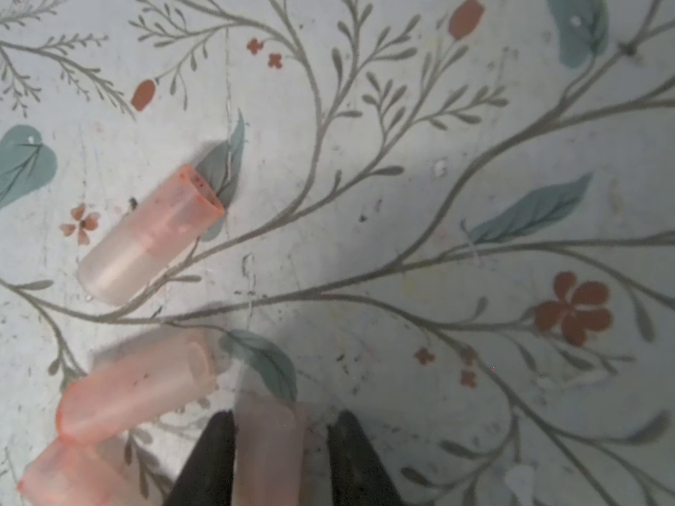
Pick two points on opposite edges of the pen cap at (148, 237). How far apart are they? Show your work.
True size ≈ 1.4 cm
Edges: (127, 215), (170, 261)
Size in the image = √((170 − 127)² + (261 − 215)²) = 63 px
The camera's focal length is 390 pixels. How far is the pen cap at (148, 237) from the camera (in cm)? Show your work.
Depth = focal length × true size ÷ size in the image = 390 × 1.4 ÷ 63 = 8.7 cm
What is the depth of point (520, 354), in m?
0.090
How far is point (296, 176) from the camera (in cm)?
9.9
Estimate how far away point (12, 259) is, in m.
0.111
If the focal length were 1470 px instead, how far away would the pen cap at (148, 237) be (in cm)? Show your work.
Depth = focal length × true size ÷ size in the image = 1470 × 1.4 ÷ 63 = 32.7 cm
